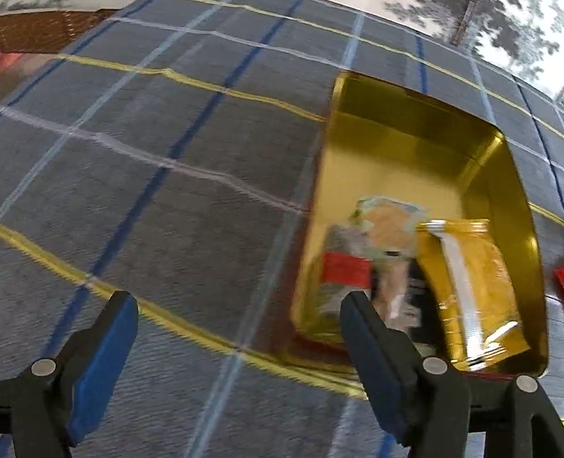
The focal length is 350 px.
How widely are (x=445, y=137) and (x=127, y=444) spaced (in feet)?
1.162

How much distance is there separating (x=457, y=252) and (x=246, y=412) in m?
0.154

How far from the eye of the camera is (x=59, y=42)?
1.135m

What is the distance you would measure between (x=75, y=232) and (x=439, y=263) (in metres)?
0.237

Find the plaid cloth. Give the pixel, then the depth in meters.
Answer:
[127,172], 0.242 meters

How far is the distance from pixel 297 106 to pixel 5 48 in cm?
179.8

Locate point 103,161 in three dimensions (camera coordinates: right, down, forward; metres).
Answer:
(-0.139, -0.052, 0.243)

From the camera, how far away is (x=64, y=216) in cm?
21.1

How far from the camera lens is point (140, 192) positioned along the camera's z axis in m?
0.233

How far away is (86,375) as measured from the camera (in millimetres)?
67

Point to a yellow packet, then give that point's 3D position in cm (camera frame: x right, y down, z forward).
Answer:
(471, 279), at (11.6, 3.2, 18.9)

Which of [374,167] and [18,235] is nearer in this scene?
[18,235]

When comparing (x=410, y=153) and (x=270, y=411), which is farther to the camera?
(x=410, y=153)

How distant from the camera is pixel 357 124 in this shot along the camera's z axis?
0.310 m

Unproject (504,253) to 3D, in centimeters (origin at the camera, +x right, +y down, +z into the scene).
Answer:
(18.7, 2.3, 24.8)

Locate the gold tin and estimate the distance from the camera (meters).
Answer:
[518, 189], 0.242 meters

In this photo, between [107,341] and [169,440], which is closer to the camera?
[107,341]

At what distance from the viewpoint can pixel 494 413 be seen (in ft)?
0.215

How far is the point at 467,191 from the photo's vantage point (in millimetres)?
294

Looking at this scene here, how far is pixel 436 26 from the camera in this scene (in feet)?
2.736
